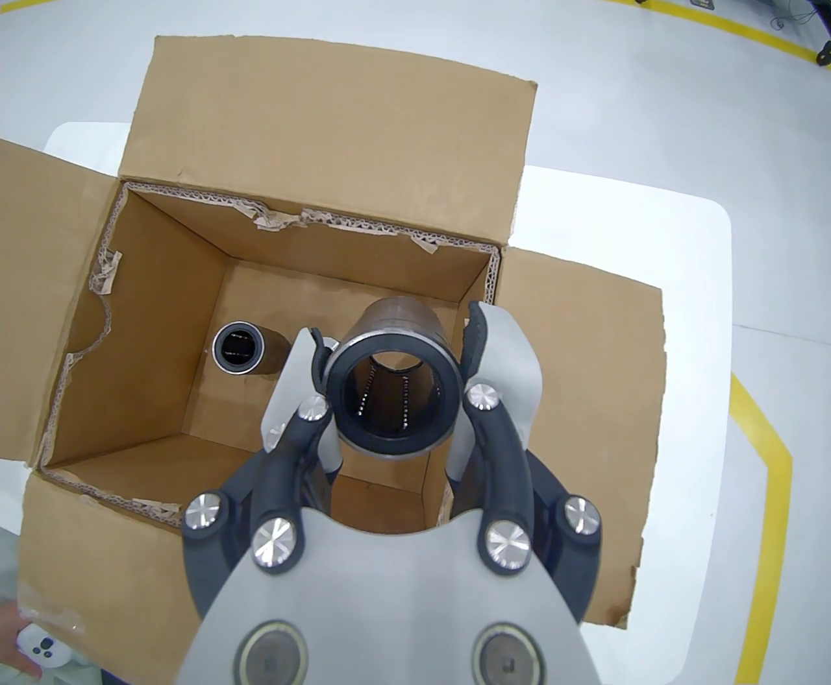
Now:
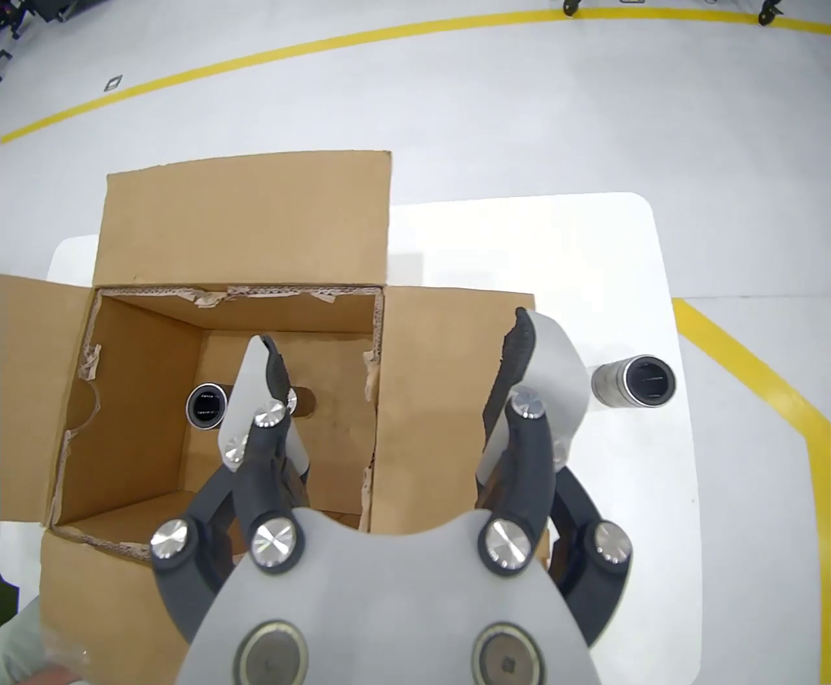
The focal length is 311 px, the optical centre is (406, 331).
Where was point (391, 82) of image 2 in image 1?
[442, 25]
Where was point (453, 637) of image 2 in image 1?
on the gripper
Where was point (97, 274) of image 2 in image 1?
[126, 160]
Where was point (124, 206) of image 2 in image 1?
[175, 80]
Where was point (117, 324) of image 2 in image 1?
[140, 230]
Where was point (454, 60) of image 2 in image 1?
[513, 18]
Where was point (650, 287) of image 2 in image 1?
[716, 304]
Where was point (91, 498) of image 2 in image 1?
[88, 437]
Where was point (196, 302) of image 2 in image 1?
[255, 221]
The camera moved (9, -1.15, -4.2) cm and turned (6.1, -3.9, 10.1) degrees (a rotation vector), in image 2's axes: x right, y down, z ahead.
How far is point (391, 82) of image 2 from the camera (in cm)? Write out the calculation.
Same point in image 1: (442, 25)
Lens distortion: too large to triangulate
Depth ≈ 136.5 cm
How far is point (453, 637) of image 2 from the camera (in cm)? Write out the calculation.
Same point in image 1: it moves with the camera, so can't triangulate
Depth ≈ 4.7 cm
